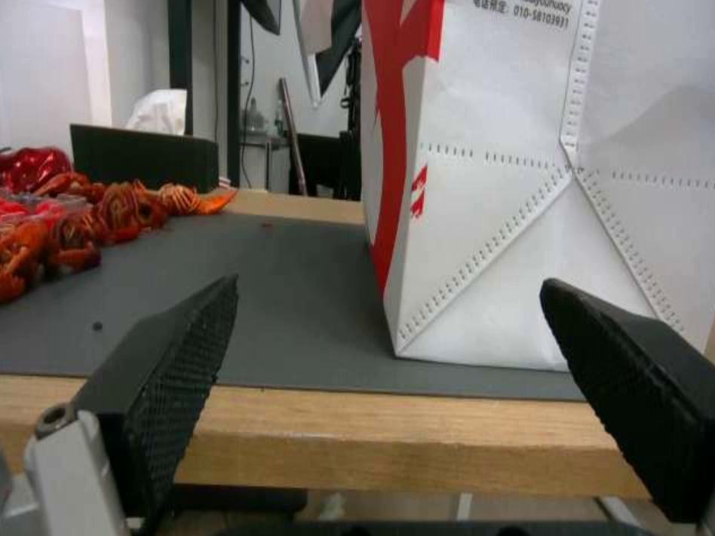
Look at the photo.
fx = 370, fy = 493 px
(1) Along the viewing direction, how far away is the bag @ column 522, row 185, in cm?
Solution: 21.0 centimetres.
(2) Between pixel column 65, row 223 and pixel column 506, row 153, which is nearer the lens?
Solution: Pixel column 506, row 153.
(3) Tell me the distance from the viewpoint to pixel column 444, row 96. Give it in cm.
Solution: 19.8 centimetres.
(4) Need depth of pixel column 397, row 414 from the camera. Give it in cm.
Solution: 17.5 centimetres.
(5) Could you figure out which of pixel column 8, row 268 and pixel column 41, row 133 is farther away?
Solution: Pixel column 41, row 133.
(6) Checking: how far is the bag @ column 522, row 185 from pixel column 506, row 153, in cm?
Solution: 1.8 centimetres.
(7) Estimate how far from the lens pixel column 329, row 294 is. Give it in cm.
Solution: 29.9 centimetres.
